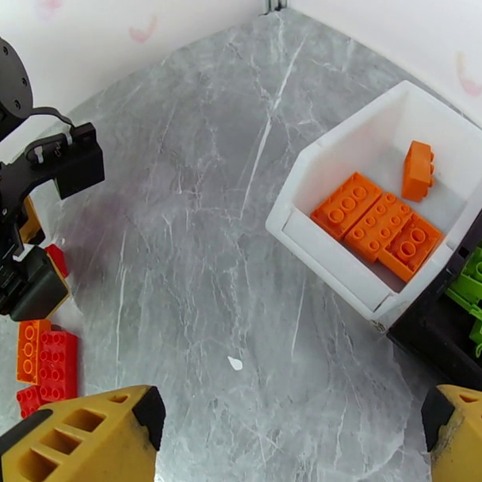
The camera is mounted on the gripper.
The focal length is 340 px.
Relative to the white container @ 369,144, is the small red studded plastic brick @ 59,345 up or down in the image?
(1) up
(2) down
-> 2
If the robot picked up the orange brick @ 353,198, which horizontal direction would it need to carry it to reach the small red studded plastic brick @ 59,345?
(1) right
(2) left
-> 2
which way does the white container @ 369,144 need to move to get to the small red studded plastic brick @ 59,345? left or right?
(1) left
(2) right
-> 1
